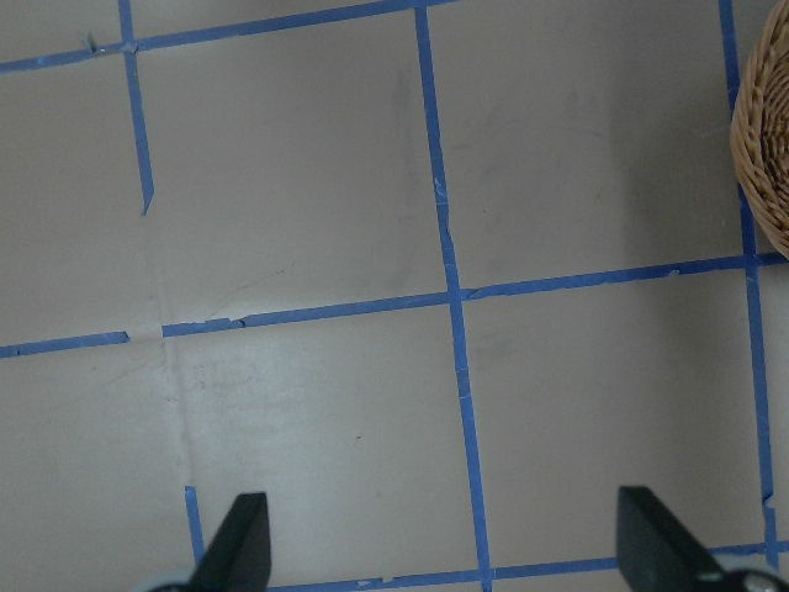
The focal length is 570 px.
> Looking at this frame, should the TCP go left to align with the wicker basket at pixel 762,190?
(1) Yes
(2) No
2
> Depth of the wicker basket at pixel 762,190 from the viewer?
(1) 60.5 centimeters
(2) 38.6 centimeters
2
> Is the wicker basket at pixel 762,190 higher or lower than the gripper's aim point in the wrist camera, and by what distance?
(1) 10.3 centimeters down
(2) 10.3 centimeters up
2
